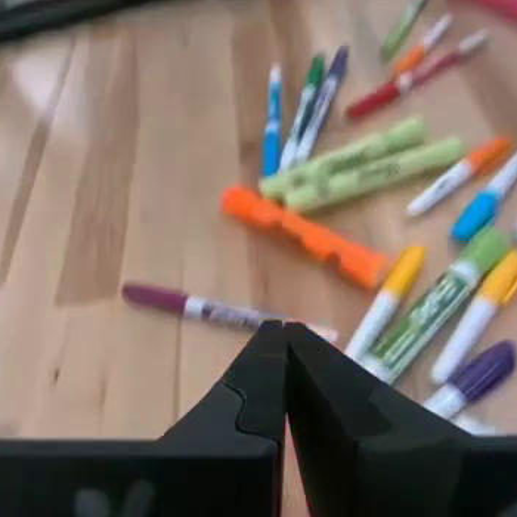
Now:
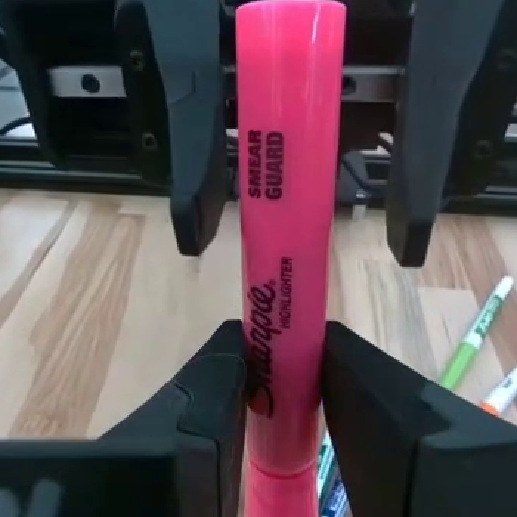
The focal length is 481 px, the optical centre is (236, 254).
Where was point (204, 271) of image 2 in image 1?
[192, 41]
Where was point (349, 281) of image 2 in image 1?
[306, 12]
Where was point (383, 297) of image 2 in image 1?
[335, 13]
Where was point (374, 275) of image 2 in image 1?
[326, 2]
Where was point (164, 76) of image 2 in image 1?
out of view
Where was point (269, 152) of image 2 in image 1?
moved
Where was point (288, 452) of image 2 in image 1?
moved
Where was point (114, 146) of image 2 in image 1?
out of view
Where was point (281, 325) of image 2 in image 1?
moved
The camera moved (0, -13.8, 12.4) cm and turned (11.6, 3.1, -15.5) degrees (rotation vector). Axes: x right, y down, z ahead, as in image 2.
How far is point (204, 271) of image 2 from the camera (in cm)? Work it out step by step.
Same point in image 1: (192, 41)
Lens distortion: small
With the camera's turn undone = (192, 41) rotated by (-11.6, -3.1, 15.5) degrees = (212, 141)
Parallax in y = 141 − 271 = -130 px
Pixels from centre = 141 − 254 = -113 px
Depth = (focal length × move down − pixels from centre × move ahead) / parallax = (481 × (-13.8) − (-113) × 12.4) / (-130) = (-6637.8 − (-1401.2)) / (-130) = -5236.6 / (-130) = 40.3 cm
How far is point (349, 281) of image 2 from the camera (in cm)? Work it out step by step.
Same point in image 1: (306, 12)
Lens distortion: small
With the camera's turn undone = (306, 12) rotated by (-11.6, -3.1, 15.5) degrees = (320, 146)
Parallax in y = 146 − 281 = -135 px
Pixels from centre = 146 − 254 = -108 px
Depth = (focal length × move down − pixels from centre × move ahead) / parallax = (481 × (-13.8) − (-108) × 12.4) / (-135) = (-6637.8 − (-1339.2)) / (-135) = -5298.6 / (-135) = 39.2 cm
